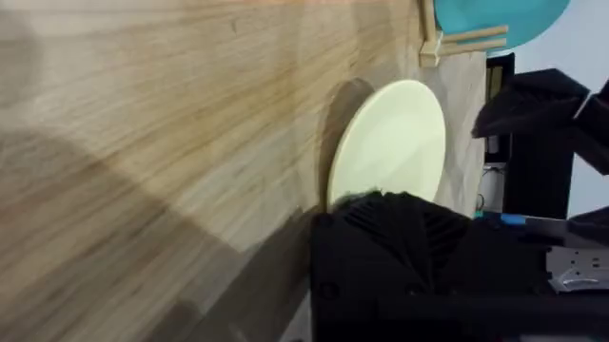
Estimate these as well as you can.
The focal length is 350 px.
The point at (480, 54) lies at roughly 791mm from the camera.
Straight-line distance, the point at (166, 53) to the point at (243, 184): 51mm.
The point at (127, 273) has a depth from the camera of 90mm.
The point at (86, 88) and the point at (356, 46) sit about 161mm from each other.
Measured in 3D, the distance from the point at (480, 54) to the point at (127, 273) is 886mm.
